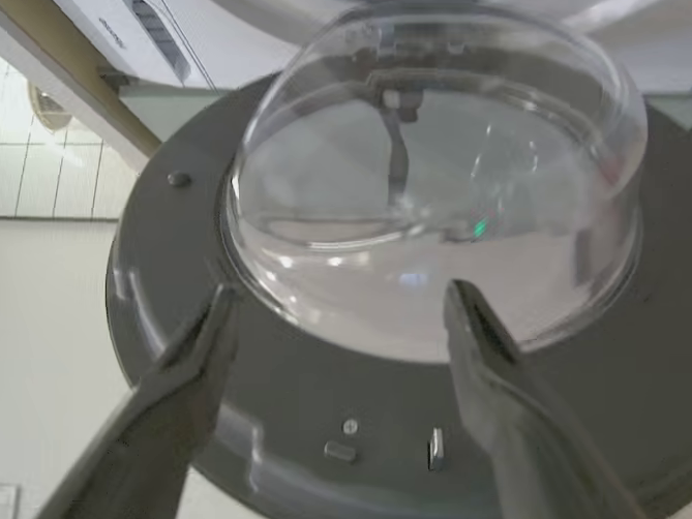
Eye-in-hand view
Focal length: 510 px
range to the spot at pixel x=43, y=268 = 118.8 centimeters
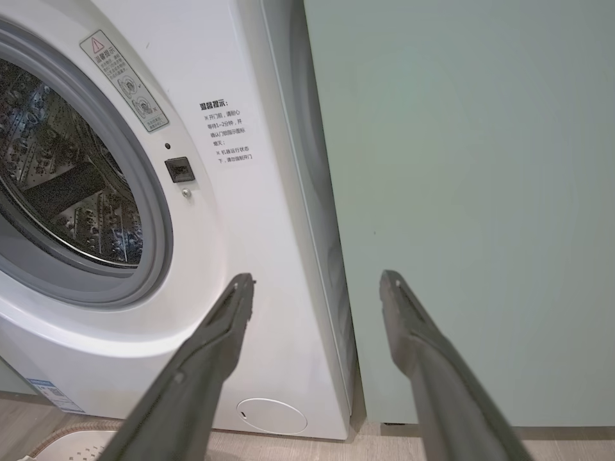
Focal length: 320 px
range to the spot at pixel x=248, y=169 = 25.8 centimeters
